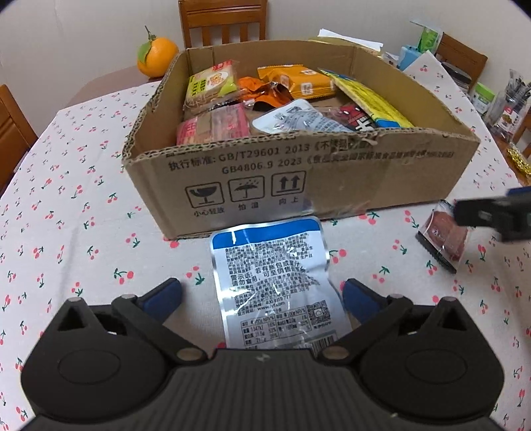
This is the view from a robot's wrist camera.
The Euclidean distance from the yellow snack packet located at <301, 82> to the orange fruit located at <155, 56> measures 27.1 cm.
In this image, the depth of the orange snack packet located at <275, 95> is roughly 22.3 cm.
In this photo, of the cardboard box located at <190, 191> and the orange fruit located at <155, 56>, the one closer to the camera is the cardboard box.
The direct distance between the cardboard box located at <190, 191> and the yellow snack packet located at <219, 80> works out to 15.8 cm.
